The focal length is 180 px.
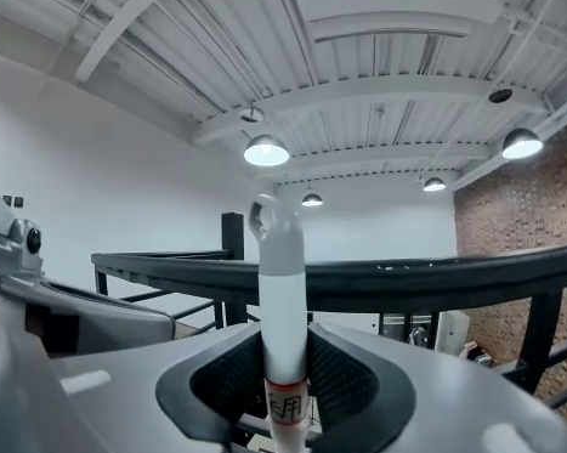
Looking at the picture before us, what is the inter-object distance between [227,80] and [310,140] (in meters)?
1.895

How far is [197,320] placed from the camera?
255.8 cm

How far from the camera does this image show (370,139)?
3.193 meters

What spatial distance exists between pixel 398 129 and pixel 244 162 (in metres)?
3.264

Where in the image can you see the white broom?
(279, 273)

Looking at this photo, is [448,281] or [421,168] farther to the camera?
[421,168]

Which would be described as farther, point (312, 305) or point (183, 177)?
point (183, 177)

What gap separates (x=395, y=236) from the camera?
4661 millimetres

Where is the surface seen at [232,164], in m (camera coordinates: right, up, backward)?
(-1.064, 1.292, -3.669)

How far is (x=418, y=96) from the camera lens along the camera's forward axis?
158.5 cm

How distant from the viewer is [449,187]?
4.131 meters

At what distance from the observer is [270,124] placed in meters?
2.857

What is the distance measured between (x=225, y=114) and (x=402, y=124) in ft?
9.606

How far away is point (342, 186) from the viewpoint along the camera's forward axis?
5271mm

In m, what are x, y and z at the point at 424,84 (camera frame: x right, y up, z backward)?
(1.615, 1.681, -1.495)

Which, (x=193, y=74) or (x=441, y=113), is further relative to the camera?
(x=441, y=113)

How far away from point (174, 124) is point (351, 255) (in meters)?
5.053

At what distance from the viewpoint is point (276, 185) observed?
585.3 centimetres
